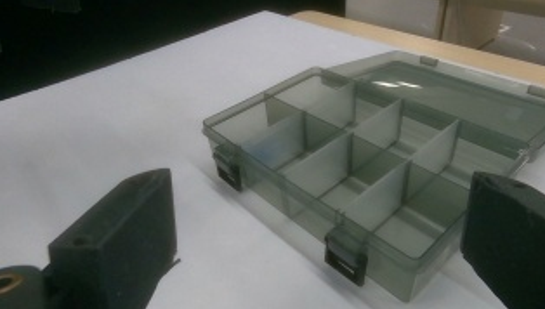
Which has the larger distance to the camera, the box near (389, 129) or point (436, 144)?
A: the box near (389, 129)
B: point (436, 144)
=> A
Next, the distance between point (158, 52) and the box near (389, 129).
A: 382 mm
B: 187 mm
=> A
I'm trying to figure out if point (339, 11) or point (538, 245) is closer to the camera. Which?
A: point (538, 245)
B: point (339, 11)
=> A
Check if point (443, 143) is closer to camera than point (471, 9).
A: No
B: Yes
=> B
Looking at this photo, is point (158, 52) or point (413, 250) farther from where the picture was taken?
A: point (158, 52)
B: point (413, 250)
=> A
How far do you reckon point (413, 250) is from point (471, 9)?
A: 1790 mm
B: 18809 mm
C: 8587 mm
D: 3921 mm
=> A
